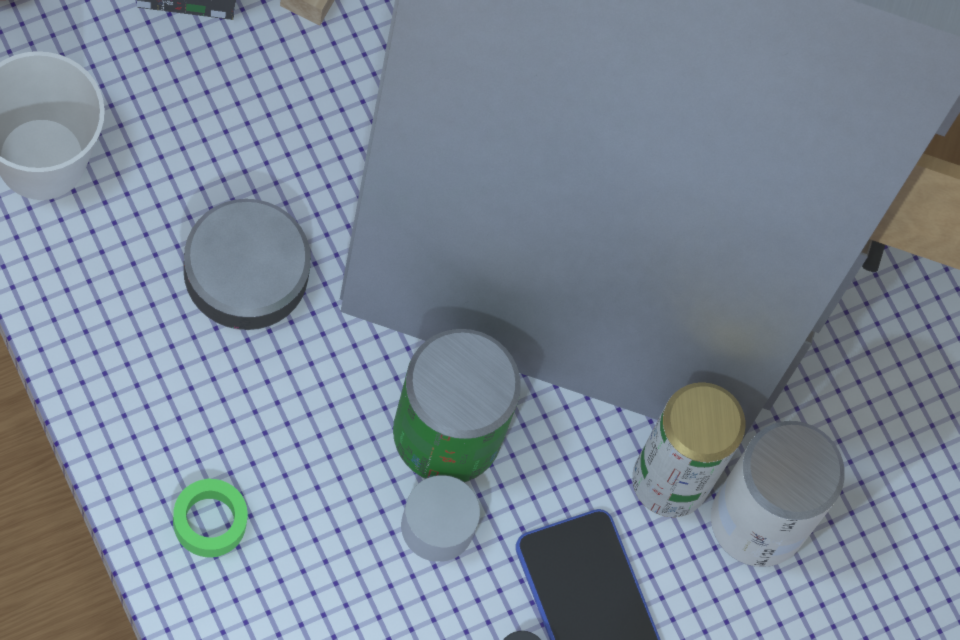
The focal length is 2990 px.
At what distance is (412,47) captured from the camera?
5.351 ft

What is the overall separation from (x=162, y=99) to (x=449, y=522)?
0.369 meters

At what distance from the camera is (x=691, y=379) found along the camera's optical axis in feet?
6.385

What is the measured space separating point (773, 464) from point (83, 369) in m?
0.467

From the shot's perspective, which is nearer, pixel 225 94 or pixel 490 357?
pixel 490 357

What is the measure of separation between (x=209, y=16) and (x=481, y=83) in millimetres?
498

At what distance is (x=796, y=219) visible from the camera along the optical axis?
1.677 meters

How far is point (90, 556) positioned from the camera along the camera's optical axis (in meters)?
2.760

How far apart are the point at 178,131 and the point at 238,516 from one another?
28.6cm

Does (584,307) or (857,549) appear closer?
(584,307)

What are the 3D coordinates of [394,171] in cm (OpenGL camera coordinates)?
(-5.1, 8.9, -179.1)

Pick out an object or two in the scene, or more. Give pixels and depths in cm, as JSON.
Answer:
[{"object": "cylinder", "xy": [440, 518], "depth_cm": 195.5}]

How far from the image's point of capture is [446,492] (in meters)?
1.962

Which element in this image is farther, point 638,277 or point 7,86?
point 7,86

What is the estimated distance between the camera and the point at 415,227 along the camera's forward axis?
1859mm

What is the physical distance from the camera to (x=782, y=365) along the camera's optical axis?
6.157 feet

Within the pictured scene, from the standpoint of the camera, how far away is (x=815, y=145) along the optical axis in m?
1.587

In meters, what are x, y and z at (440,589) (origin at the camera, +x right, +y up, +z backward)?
(-0.026, -0.178, -1.976)
